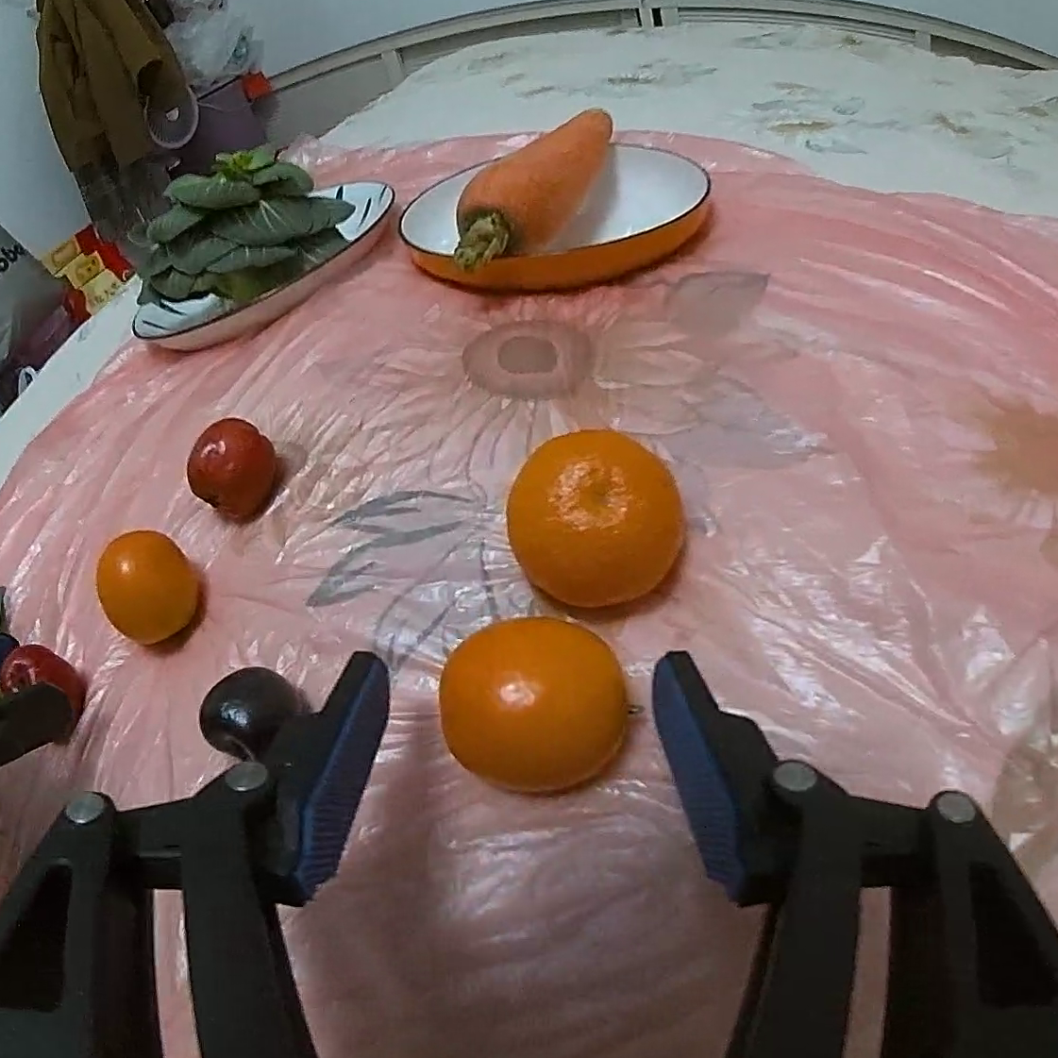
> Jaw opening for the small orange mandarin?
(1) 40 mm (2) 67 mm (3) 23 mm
1
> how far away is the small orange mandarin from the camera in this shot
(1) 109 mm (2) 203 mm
1
